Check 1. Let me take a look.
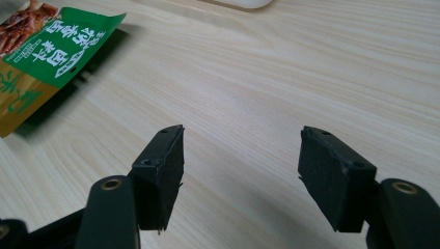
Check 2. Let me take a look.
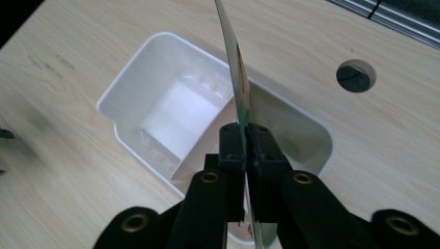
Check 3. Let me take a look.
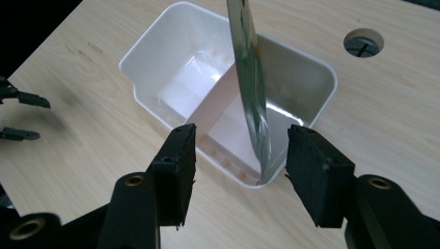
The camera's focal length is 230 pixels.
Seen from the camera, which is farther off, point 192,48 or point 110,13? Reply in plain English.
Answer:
Probably point 110,13.
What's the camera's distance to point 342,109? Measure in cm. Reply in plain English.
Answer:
About 28.7 centimetres.
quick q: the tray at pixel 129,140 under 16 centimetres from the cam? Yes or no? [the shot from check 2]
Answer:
no
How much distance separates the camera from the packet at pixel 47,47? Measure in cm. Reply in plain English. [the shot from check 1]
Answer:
Estimated at 25.4 centimetres.
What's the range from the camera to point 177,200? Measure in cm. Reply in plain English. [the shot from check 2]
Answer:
Estimated at 30.4 centimetres.
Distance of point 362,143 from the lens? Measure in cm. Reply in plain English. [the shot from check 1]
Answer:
Somewhere near 14.1 centimetres.
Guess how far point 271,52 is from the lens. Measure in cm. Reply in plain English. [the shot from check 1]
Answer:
The camera is 19.6 centimetres from point 271,52.
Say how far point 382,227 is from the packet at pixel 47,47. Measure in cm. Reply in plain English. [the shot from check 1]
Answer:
My estimate is 32.9 centimetres.
